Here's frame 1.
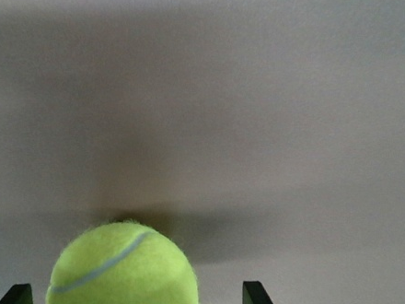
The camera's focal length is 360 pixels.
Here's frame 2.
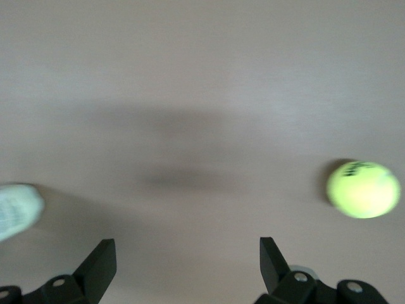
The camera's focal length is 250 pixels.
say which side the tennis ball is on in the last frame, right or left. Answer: right
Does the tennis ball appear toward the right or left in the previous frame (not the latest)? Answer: left
